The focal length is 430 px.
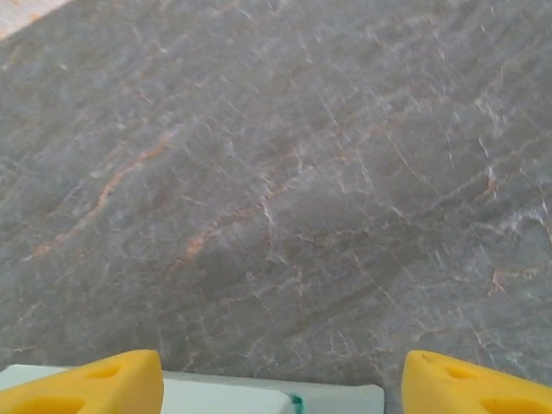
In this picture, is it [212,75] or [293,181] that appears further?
[212,75]

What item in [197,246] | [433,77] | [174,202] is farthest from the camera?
[174,202]

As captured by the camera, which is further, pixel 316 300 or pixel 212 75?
pixel 212 75

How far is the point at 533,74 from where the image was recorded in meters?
0.238

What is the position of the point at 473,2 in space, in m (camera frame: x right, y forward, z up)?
(0.126, 0.270, 0.131)

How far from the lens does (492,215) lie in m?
0.225

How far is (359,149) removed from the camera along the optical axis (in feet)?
0.893

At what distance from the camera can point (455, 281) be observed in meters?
0.222

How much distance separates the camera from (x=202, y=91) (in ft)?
1.158

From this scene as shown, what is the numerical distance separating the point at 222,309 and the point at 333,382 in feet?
0.282

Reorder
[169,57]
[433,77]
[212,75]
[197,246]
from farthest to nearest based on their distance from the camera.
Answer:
[169,57], [212,75], [197,246], [433,77]

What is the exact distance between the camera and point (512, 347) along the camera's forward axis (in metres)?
0.202

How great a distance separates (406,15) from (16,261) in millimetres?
384

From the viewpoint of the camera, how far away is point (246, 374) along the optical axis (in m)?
0.257

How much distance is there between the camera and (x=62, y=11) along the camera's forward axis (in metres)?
0.503

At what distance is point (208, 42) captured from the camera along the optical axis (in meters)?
0.370

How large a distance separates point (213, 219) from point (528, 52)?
22.3cm

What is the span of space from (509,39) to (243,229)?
7.97 inches

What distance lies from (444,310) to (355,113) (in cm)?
13.6

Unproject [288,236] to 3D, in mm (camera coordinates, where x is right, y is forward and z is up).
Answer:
(8, 274, -19)

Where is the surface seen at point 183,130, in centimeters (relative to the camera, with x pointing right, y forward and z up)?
(-7.5, 34.8, 6.2)

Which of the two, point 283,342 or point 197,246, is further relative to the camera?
point 197,246

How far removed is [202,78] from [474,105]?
0.215m
